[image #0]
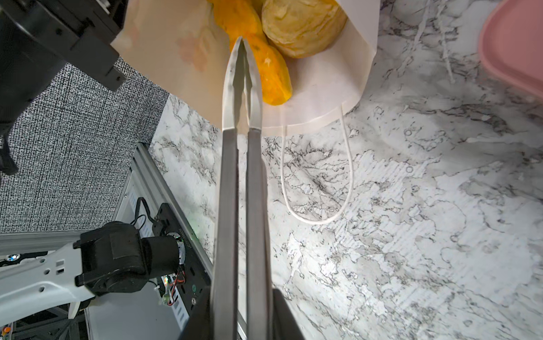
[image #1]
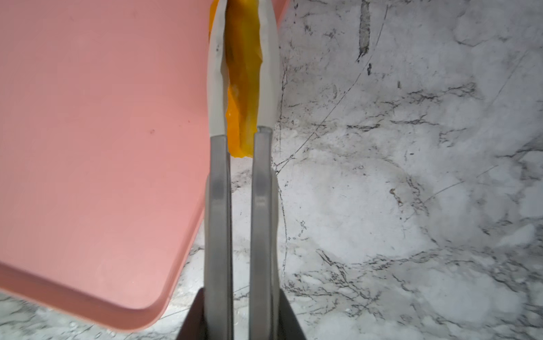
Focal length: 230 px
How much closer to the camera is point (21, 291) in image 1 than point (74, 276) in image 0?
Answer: 3.7 inches
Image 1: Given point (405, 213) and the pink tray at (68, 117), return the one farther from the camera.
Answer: point (405, 213)
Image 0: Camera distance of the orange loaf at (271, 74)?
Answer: 9.7 inches
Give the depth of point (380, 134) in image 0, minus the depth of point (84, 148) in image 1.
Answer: 2.6 inches
